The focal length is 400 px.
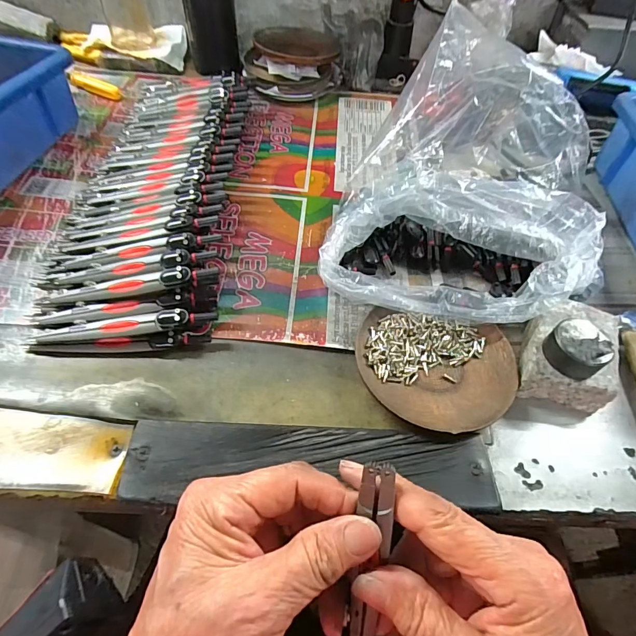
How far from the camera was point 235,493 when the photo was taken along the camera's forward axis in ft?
0.54

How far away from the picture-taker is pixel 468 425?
0.26 meters

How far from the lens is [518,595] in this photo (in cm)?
14.4

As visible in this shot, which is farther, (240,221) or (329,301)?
(240,221)

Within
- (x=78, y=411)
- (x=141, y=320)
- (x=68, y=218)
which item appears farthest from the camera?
(x=68, y=218)

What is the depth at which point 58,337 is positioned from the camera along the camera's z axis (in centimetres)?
28.4

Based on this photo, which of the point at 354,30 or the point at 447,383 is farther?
the point at 354,30

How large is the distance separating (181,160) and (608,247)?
0.43 m

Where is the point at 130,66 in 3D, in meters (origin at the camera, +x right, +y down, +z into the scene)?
(-0.255, -0.343, 0.548)

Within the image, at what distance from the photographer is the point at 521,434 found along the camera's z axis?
0.921 feet

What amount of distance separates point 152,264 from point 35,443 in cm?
14.0

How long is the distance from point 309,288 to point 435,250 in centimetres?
11.9

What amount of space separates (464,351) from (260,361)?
0.15m

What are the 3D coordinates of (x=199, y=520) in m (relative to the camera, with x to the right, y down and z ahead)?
(-0.047, 0.080, 0.159)

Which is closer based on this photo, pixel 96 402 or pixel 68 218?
pixel 96 402

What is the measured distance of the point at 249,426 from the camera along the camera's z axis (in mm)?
258

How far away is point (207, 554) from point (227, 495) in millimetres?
21

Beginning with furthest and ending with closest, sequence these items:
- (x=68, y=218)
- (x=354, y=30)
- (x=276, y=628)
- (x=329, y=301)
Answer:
(x=354, y=30)
(x=68, y=218)
(x=329, y=301)
(x=276, y=628)

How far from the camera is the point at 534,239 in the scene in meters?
0.34

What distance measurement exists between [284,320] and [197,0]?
447mm

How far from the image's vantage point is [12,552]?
0.38 meters

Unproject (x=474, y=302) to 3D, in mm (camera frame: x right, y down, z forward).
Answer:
(121, -12, 311)

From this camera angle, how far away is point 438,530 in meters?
0.16
